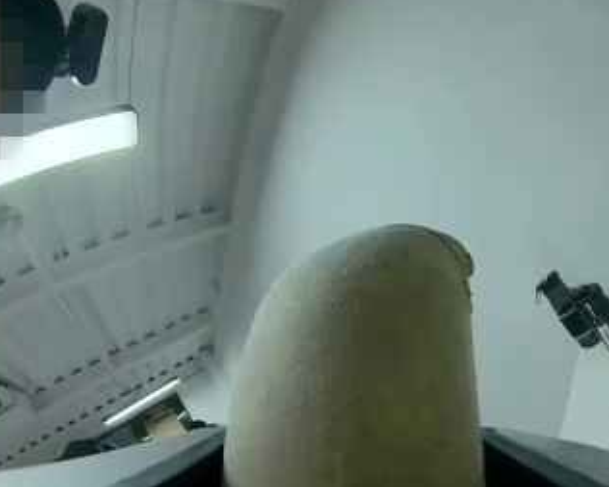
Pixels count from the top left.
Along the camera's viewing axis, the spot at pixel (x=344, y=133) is 133.4 centimetres out.
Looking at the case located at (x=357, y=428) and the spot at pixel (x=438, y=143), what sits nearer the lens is the case located at (x=357, y=428).
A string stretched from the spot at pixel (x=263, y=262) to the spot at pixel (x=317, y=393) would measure 225.2 centimetres.
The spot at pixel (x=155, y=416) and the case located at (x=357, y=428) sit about 558.9 centimetres from each other.
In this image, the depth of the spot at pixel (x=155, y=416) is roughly 418.2 centimetres.
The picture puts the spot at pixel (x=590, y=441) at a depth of 30.7 centimetres.
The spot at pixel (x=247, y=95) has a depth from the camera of 190.3 centimetres.
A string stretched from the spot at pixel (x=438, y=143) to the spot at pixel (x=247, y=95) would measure 139.6 centimetres.
